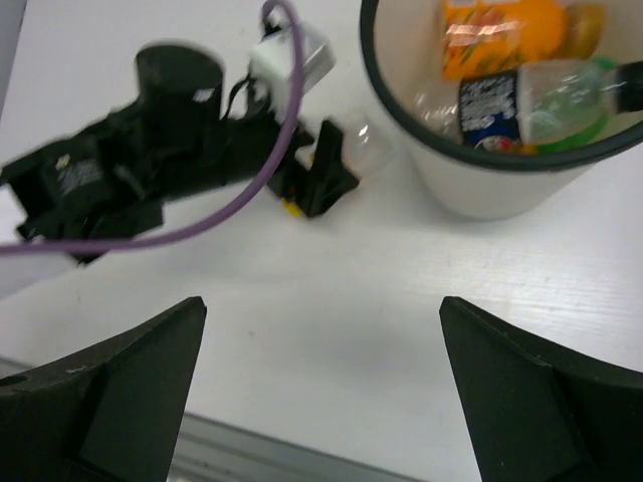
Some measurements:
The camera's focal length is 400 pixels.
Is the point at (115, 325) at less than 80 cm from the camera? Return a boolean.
true
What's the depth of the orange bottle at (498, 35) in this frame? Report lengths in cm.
28.3 cm, roughly.
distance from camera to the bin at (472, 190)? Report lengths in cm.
About 31.6 cm.
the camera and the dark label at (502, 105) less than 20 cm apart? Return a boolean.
false
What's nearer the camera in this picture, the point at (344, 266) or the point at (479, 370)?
The point at (479, 370).
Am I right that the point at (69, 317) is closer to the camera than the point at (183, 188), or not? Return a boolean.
false
